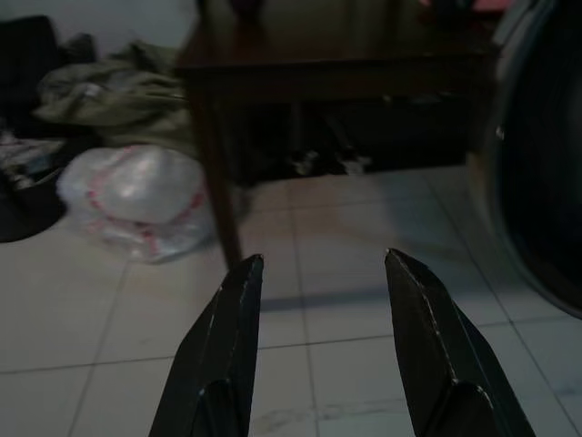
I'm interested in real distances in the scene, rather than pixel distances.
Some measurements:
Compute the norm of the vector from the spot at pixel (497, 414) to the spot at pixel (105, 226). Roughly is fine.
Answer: 129 cm
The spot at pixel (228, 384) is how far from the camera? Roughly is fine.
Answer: 7 cm
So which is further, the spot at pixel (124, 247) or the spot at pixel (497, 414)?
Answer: the spot at pixel (124, 247)
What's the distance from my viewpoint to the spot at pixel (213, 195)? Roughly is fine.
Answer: 77 cm
